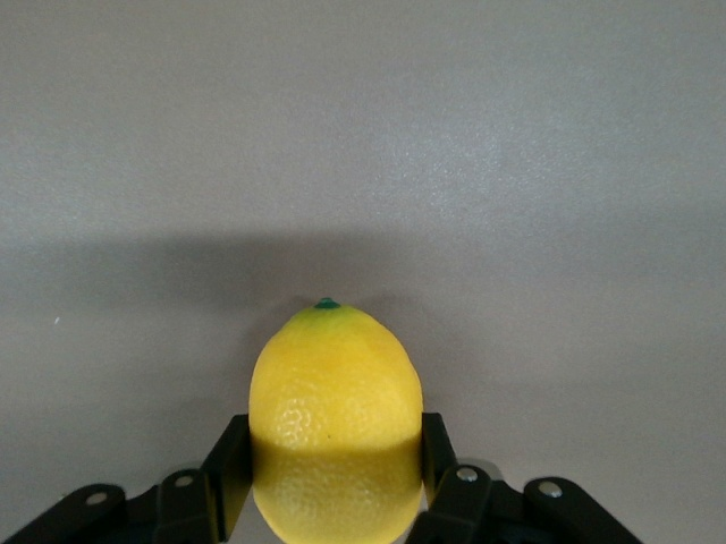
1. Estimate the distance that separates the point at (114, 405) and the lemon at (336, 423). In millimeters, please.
115mm
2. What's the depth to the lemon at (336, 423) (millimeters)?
131mm
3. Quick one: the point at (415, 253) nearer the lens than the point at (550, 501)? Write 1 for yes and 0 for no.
0
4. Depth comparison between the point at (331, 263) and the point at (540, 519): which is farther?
The point at (331, 263)
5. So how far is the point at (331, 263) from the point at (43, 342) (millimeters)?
127mm
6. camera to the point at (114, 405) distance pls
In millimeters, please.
187mm
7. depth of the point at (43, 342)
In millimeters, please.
183mm
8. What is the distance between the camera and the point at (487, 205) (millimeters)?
178mm
